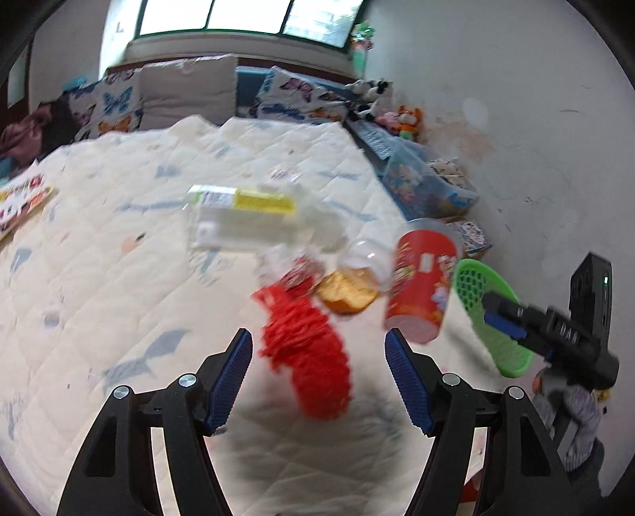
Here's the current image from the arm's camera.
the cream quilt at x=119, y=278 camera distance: 18.5 cm.
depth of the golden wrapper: 24.7 cm.
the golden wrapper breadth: 6.0 cm.
